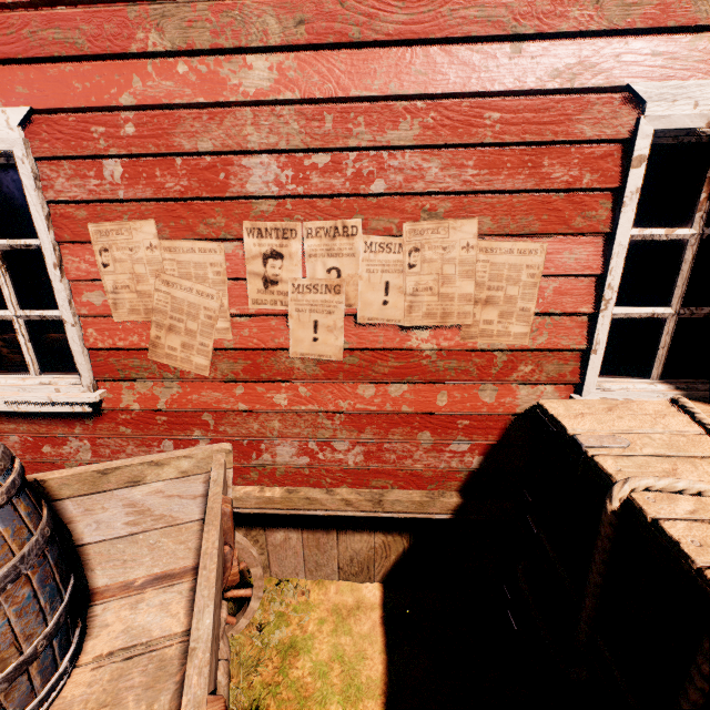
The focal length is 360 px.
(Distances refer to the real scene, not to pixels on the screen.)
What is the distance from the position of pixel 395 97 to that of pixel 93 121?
155cm

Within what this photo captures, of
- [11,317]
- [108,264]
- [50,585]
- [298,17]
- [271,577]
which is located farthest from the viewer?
[271,577]

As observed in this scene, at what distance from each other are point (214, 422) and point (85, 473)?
0.75 metres

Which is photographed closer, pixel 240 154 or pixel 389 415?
pixel 240 154

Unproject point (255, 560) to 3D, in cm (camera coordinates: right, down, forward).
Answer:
(-65, 134, 231)

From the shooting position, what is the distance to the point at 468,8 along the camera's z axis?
159cm

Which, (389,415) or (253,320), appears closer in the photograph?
(253,320)

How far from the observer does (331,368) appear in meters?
2.20

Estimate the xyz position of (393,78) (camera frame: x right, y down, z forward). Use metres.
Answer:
(0.18, -1.32, 1.69)

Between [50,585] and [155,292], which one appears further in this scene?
[155,292]

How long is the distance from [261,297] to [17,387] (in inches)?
69.9

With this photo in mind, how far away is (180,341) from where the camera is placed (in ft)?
7.16

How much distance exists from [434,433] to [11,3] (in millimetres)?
3110

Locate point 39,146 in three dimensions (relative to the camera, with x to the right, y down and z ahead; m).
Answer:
(-1.67, -1.10, 1.88)

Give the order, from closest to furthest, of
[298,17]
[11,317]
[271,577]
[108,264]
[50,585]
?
[50,585] < [298,17] < [108,264] < [11,317] < [271,577]

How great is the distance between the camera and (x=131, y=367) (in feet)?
7.47

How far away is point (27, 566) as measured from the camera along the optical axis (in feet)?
4.08

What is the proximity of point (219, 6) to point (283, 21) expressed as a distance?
1.01ft

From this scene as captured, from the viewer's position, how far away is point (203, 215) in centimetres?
195

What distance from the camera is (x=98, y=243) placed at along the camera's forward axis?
2014 millimetres

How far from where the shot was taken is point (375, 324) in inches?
82.7

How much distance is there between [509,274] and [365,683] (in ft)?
8.77

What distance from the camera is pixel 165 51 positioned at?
1705mm
